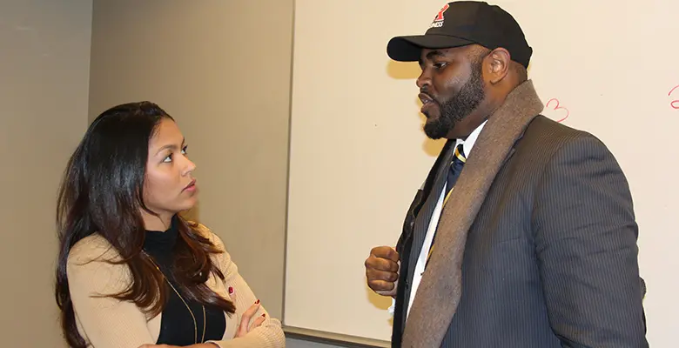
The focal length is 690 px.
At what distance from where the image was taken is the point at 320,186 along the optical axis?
2809 mm

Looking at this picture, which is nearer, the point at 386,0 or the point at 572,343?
the point at 572,343

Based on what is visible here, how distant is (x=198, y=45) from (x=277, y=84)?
0.58 m

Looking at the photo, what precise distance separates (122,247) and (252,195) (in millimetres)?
1372

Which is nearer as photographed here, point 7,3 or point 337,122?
point 337,122

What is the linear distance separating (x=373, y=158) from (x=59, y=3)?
2220 millimetres

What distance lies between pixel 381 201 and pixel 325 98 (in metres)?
0.50

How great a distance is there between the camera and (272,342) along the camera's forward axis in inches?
71.4

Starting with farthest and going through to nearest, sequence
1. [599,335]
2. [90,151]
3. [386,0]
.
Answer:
[386,0] → [90,151] → [599,335]

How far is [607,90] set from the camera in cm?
212

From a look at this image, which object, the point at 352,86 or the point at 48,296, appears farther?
the point at 48,296

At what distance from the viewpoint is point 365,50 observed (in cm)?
268

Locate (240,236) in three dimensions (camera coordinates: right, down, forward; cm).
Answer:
(-44, 28, 310)

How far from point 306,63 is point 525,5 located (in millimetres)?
951

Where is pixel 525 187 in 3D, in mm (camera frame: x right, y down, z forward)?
(332, 24, 1236)

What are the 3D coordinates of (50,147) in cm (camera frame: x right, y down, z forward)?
(-158, -15, 379)

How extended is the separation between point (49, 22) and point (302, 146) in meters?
1.84

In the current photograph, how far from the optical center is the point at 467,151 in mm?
1526

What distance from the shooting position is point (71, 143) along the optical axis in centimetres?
387

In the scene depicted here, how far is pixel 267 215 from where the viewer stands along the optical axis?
9.83 ft

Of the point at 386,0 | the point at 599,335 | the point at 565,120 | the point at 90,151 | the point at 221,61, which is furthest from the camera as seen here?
the point at 221,61

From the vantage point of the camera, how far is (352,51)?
2719 mm

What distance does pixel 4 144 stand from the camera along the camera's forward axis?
3.57 meters
